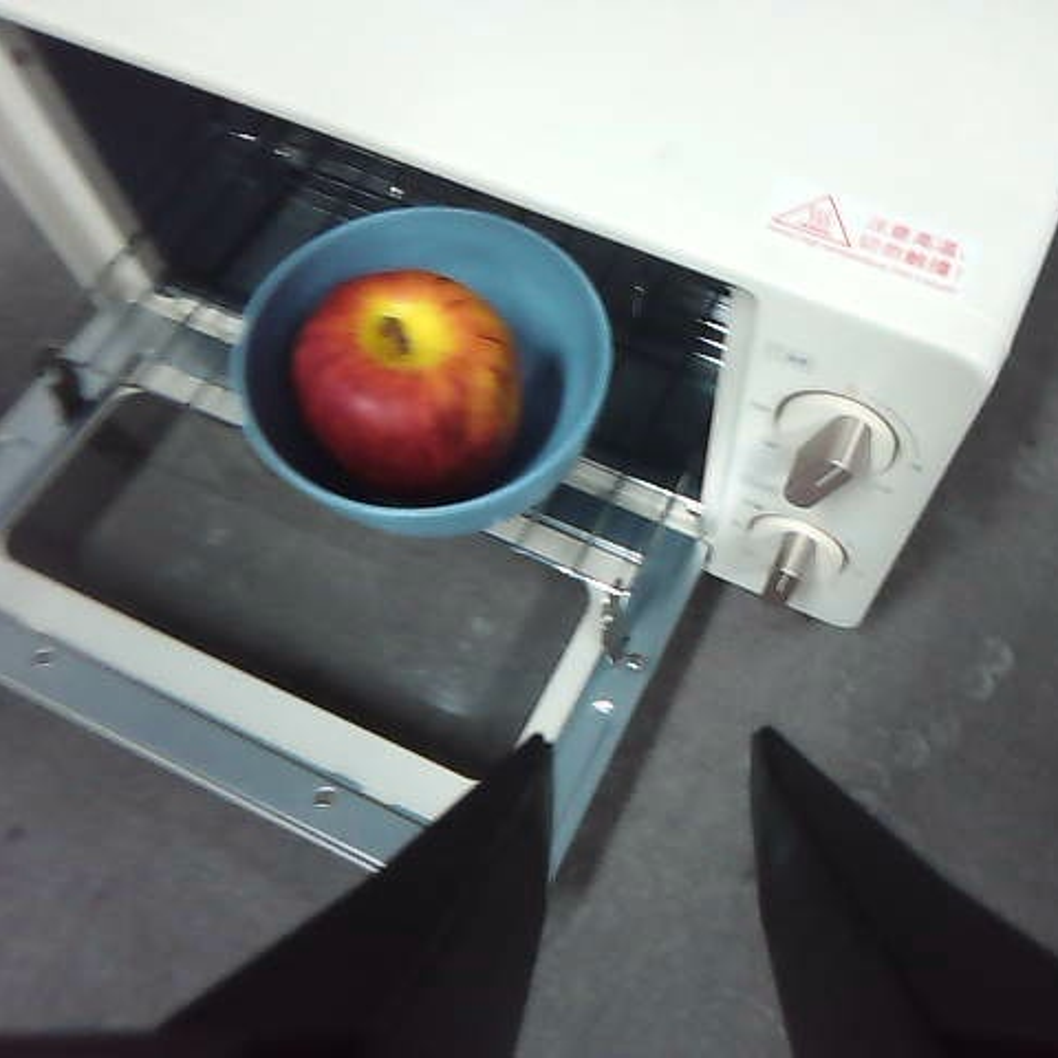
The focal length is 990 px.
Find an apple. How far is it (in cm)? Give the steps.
Pixel: (408, 380)
Opposite edges: (300, 414), (515, 349)
Size in the image = sqrt((515 - 300)^2 + (414 - 349)^2) = 225 px
True size: about 7.2 cm
Depth = focal length * true size / size in the image = 990 * 7.2 / 225 = 31.7 cm
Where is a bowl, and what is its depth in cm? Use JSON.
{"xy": [554, 333], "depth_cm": 35.6}
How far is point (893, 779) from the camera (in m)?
0.397
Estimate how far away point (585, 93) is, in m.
0.275
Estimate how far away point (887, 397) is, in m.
0.264
